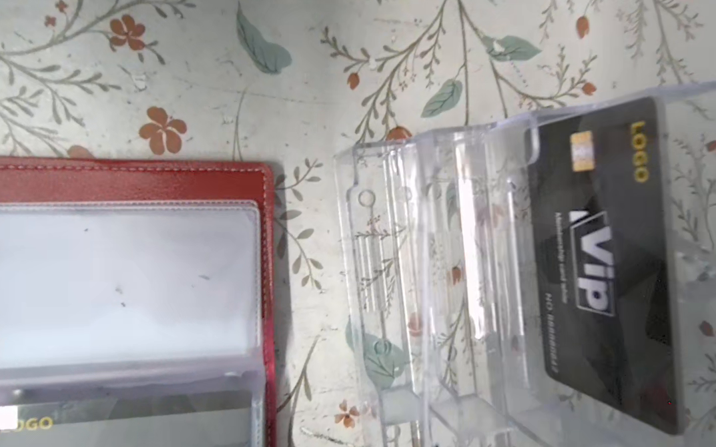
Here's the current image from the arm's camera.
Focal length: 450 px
depth to the point at (137, 43):
18.9 cm.
the point at (117, 160) observed depth:
18.6 cm.
distance from camera to the point at (398, 11):
19.6 cm.
camera-to-point at (299, 395) distance:
19.9 cm.
direct distance the point at (72, 101)–the point at (308, 243):
9.9 cm.
the point at (311, 253) → the point at (117, 160) length:
7.8 cm.
